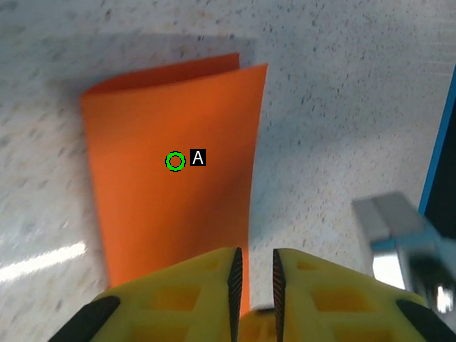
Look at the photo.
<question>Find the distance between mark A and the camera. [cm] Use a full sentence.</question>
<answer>The distance between the camera and mark A comes out to 16.1 cm.</answer>
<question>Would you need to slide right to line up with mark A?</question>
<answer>No</answer>
